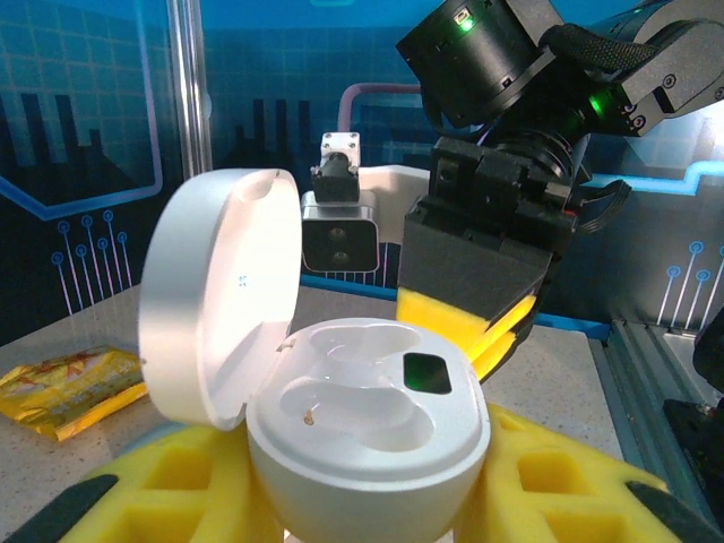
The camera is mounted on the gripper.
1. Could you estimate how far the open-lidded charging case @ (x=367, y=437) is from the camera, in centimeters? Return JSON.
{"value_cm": 6}
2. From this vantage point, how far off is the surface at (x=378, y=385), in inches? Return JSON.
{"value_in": 3}
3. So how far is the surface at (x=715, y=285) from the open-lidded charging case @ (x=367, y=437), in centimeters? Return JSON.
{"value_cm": 74}
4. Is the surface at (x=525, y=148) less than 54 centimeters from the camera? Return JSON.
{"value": true}
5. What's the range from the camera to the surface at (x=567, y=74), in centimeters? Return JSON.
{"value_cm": 24}
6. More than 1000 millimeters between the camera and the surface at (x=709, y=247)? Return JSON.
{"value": false}
